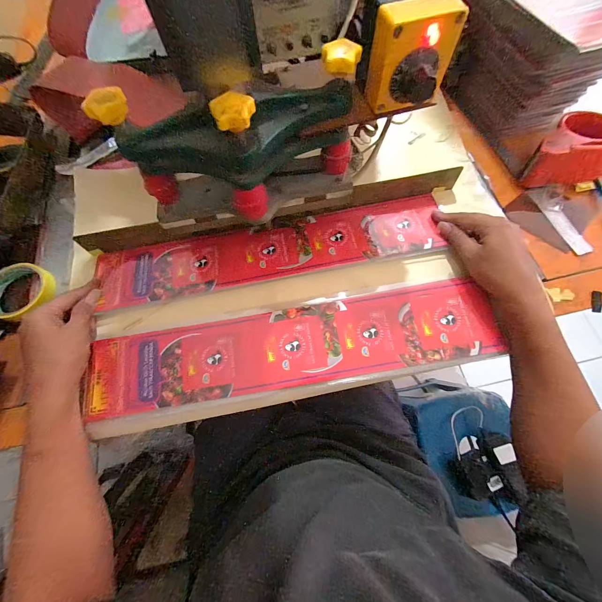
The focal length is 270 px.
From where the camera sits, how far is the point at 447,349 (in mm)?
360

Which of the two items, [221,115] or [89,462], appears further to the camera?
[89,462]

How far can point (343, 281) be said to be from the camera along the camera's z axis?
39.9 centimetres

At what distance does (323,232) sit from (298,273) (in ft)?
0.262

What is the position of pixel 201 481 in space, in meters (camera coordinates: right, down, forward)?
(-0.142, 0.258, 0.388)

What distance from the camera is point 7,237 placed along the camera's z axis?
45.4 cm

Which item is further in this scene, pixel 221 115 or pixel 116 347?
pixel 116 347

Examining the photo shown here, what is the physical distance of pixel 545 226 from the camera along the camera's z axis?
1.393ft

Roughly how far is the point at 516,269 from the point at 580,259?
163 mm

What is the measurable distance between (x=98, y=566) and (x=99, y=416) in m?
0.162

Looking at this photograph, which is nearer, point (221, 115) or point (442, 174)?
point (221, 115)

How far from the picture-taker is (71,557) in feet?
0.975

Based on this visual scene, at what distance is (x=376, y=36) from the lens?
25.1cm

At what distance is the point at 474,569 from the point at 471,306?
0.909 feet

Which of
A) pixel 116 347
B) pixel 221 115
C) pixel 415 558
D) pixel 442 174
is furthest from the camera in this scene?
pixel 442 174

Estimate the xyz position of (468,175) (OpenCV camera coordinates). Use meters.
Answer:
(0.281, -0.211, 0.458)

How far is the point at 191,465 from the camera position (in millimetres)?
395

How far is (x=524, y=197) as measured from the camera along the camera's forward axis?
0.436 meters

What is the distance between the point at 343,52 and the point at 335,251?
22.4 centimetres

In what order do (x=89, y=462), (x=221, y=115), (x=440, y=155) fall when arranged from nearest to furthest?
(x=221, y=115), (x=89, y=462), (x=440, y=155)

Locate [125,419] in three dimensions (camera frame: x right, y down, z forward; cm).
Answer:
(-22.4, 15.2, 34.8)

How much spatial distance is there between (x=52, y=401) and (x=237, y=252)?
0.286 m

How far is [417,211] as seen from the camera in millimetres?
437
